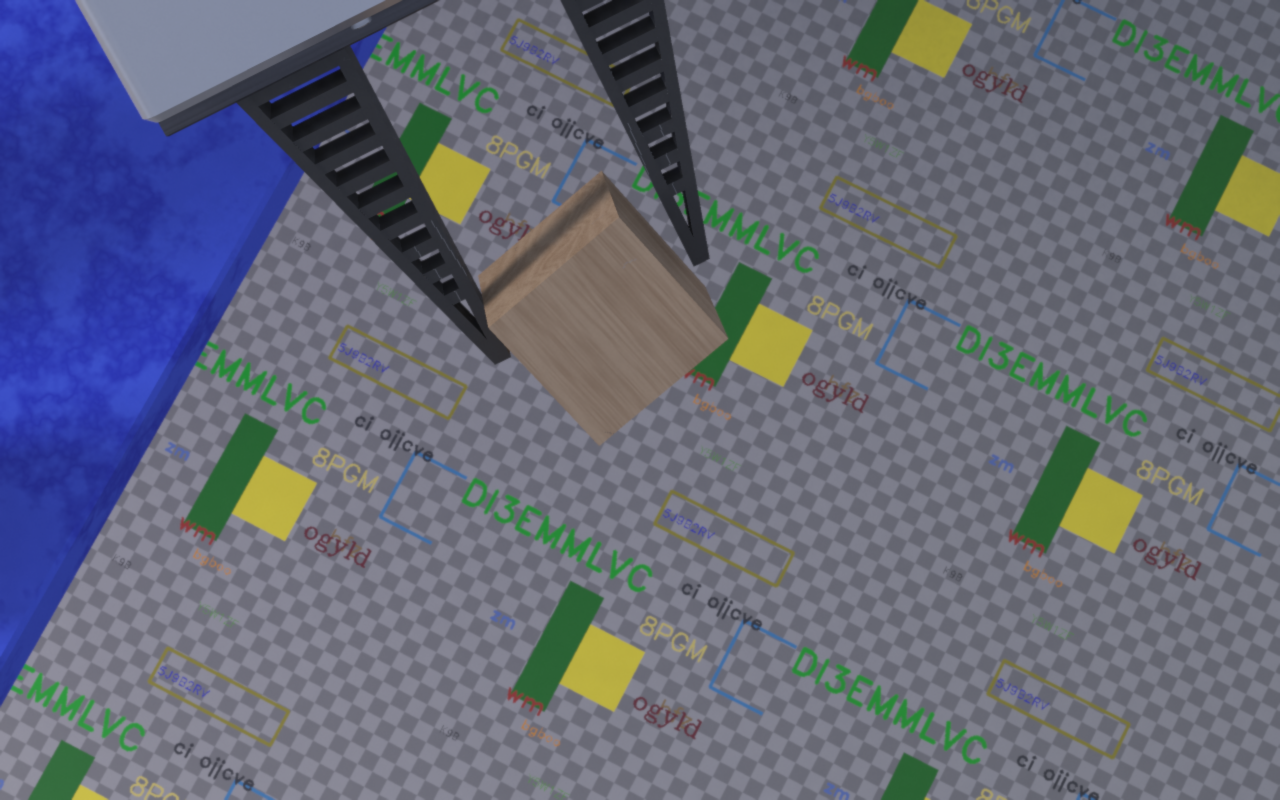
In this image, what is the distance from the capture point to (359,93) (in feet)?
2.085

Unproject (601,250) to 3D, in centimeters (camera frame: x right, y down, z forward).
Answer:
(-0.9, -3.3, 64.2)

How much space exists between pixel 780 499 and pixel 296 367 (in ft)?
0.969

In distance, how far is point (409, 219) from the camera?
0.648 m

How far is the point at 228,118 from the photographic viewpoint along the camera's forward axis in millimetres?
1046

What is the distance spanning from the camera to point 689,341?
652 millimetres

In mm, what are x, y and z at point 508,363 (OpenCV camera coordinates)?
(-78, -22, 1698)

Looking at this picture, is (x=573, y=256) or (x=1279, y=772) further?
(x=1279, y=772)

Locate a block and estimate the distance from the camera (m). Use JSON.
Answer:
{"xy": [600, 309], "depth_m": 0.646}

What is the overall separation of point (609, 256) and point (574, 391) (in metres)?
0.033

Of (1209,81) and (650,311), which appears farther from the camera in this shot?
(1209,81)

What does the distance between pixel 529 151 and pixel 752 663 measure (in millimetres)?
335

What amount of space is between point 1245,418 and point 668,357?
1098mm

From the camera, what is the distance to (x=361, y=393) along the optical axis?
5.556 feet

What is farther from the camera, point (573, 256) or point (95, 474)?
point (95, 474)

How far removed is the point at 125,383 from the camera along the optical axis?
102.4 cm

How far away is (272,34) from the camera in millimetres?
616

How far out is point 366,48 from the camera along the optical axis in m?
1.070
